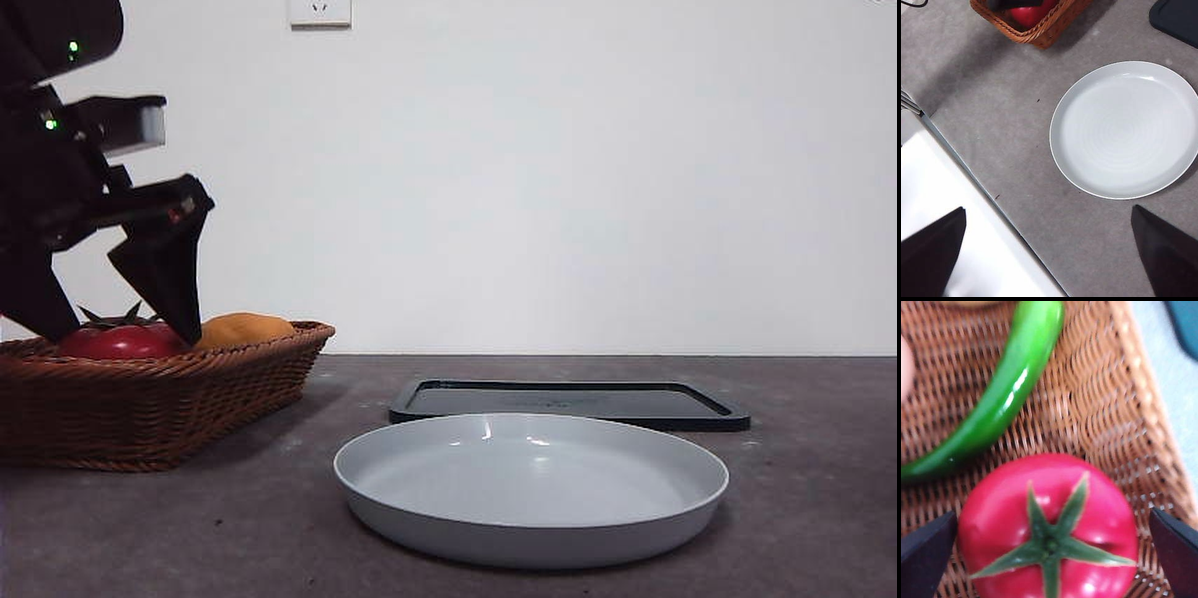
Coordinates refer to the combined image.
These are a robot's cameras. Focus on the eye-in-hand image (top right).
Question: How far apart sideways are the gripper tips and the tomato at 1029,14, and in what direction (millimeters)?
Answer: 31 mm left

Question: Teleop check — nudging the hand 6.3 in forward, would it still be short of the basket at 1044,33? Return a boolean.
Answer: True

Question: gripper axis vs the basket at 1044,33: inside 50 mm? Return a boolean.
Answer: False

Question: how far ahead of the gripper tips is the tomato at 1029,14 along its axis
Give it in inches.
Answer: 15.1 in

